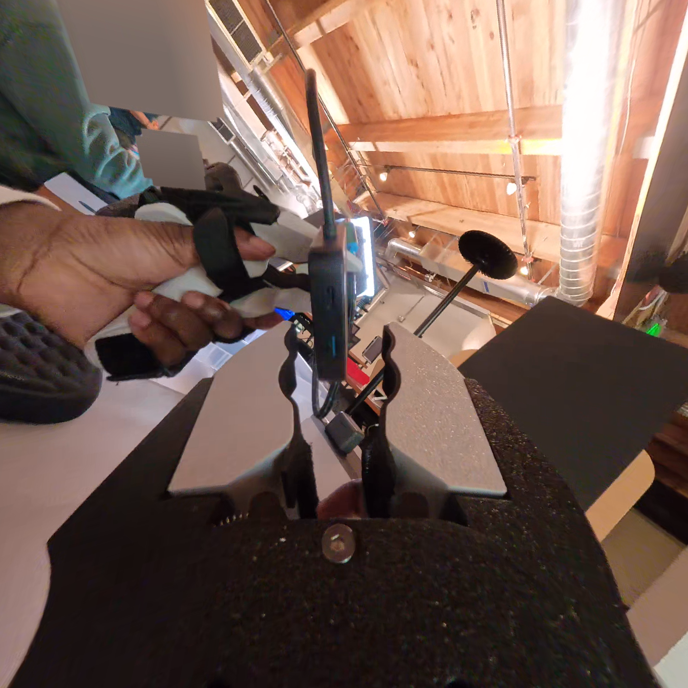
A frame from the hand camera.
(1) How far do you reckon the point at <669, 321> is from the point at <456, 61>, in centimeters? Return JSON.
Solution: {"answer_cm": 347.3}
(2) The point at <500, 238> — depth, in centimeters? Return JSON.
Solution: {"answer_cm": 348.8}
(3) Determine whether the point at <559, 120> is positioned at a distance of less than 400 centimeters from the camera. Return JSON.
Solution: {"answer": true}
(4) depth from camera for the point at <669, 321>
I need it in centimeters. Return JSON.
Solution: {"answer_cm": 315.4}
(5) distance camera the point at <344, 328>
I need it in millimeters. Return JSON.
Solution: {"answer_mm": 116}
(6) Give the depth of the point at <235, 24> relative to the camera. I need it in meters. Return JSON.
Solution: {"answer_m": 3.280}
